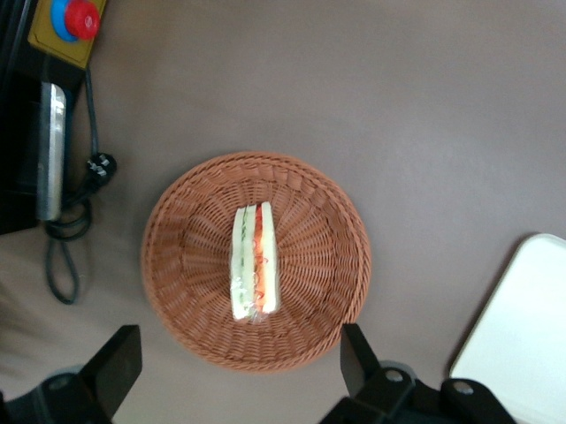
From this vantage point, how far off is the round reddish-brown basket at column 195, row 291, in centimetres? 48.5cm
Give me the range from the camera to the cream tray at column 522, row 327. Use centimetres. 49.3cm
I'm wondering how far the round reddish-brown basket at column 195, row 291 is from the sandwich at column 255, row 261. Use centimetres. 13.9cm
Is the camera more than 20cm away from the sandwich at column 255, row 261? yep
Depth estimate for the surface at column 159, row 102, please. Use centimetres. 46.5cm
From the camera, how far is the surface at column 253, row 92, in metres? 0.460m
